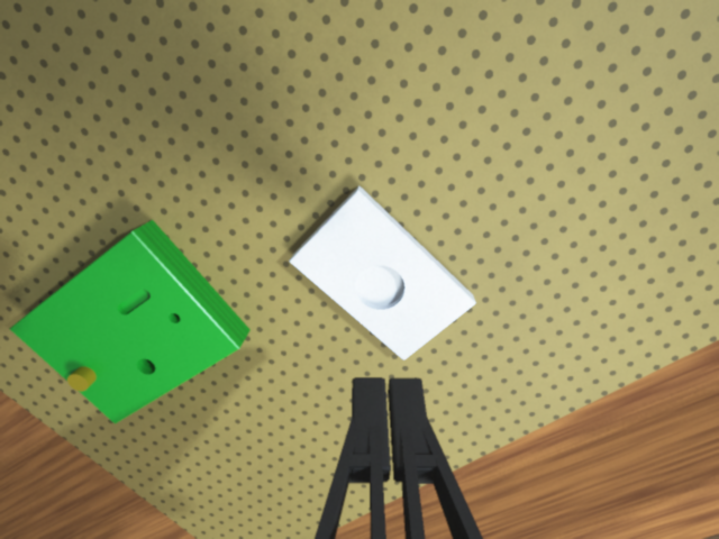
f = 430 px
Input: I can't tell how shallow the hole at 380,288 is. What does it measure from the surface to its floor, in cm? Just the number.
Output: 0.4
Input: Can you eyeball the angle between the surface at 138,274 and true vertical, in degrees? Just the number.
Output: 90
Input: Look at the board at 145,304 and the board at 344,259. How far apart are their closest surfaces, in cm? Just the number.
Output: 4.3
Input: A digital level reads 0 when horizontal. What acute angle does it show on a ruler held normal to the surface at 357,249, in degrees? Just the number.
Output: 90
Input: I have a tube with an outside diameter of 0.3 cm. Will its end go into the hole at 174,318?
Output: Yes
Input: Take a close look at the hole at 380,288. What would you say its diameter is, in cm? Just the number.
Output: 2.2
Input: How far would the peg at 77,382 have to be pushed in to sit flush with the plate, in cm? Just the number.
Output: 0.6
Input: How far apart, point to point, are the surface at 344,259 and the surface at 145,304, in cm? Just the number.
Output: 9.1
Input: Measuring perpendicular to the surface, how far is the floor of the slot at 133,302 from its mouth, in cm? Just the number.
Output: 0.3
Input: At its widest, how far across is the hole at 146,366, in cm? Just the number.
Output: 0.9
